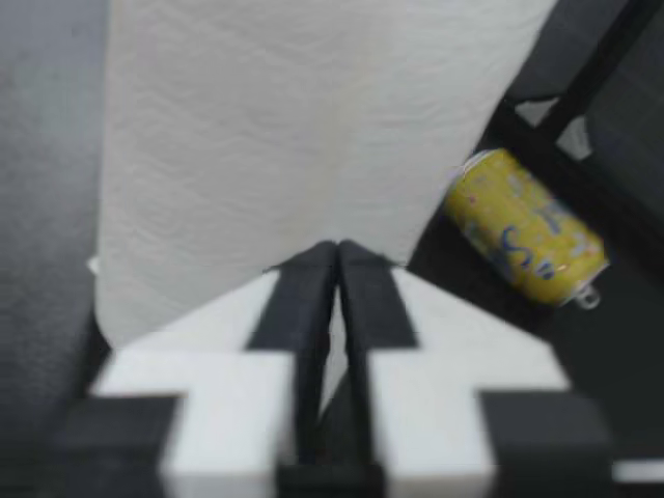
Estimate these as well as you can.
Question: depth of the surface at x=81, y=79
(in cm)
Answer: about 50.0 cm

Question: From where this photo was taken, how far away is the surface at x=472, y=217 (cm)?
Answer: about 48.0 cm

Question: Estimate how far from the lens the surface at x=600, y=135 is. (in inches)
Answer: about 26.0 in

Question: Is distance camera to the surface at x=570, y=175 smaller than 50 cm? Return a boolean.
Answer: false

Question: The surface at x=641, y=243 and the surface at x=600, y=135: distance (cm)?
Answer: about 13.1 cm

